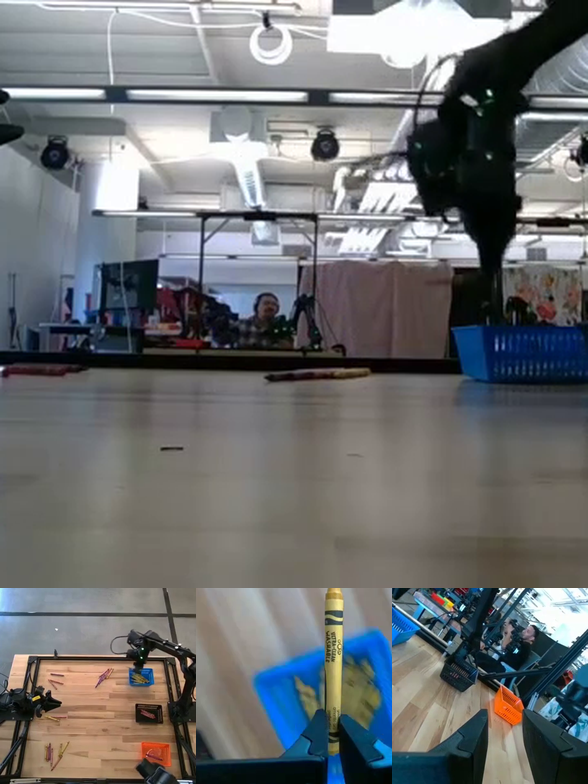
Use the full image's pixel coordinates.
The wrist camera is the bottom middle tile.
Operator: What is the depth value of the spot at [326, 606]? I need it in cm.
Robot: 8.7
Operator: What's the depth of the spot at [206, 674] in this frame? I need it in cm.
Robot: 26.0
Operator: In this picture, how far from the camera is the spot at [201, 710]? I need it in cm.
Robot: 28.0
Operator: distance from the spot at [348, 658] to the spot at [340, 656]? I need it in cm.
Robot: 11.2
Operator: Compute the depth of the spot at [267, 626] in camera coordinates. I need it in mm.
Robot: 219
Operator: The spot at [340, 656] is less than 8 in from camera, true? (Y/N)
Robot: Y
